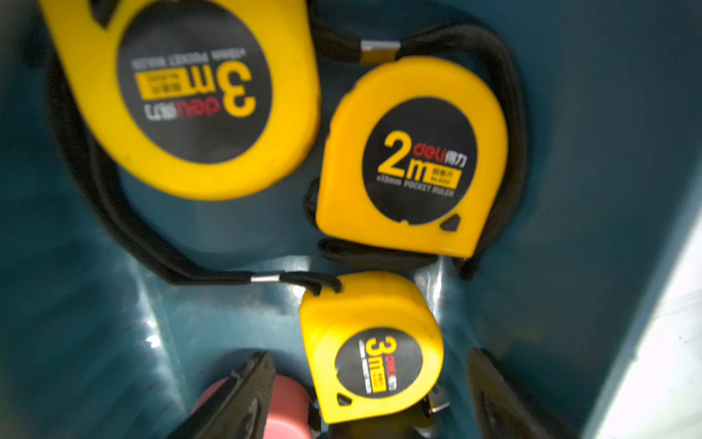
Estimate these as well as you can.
| claw tip to the black strap seen at (93, 171) distance (centimeters) | 10.8 |
| Wrist-cam up/down from the gripper's centerline toward the smaller yellow tape measure seen at (374, 343) | up |
| sideways move to the smaller yellow tape measure seen at (374, 343) (centimeters) | right 0.5 |
